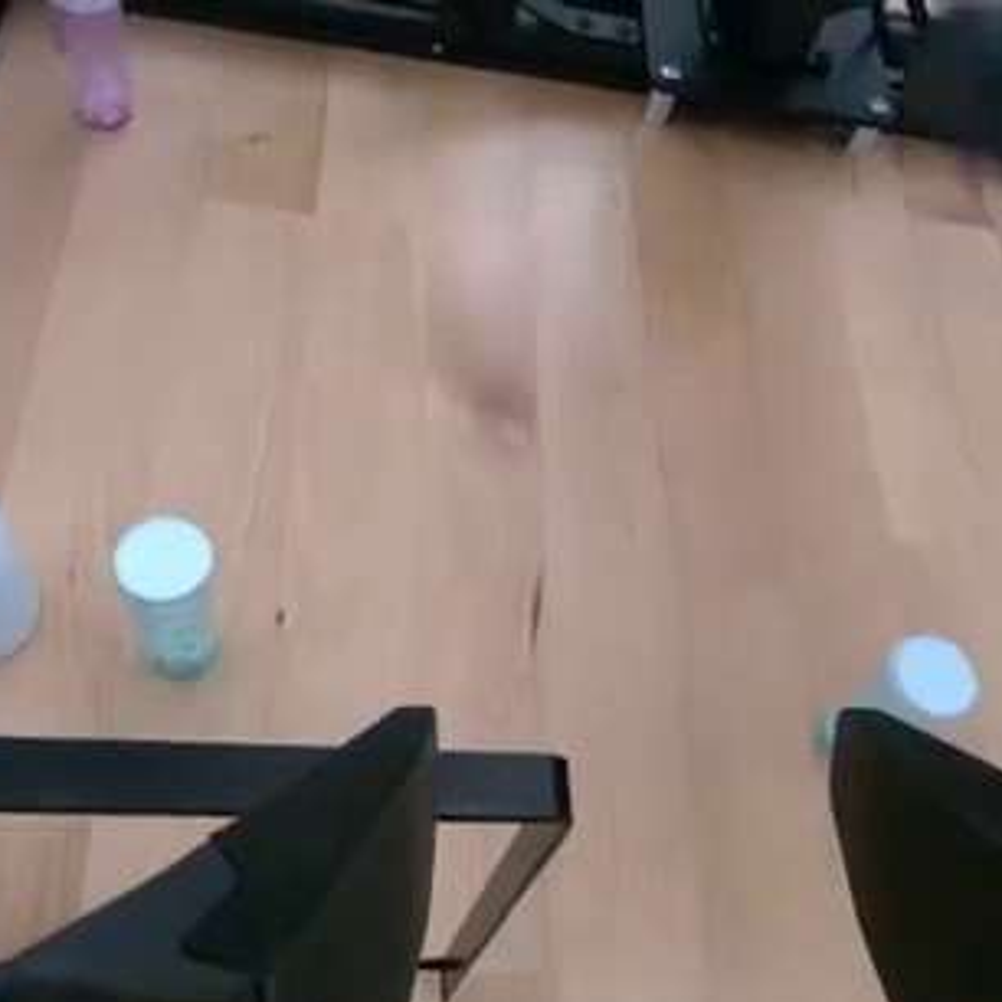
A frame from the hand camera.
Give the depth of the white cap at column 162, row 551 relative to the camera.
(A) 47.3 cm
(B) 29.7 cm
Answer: B
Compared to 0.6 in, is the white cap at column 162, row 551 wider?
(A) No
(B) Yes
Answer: B
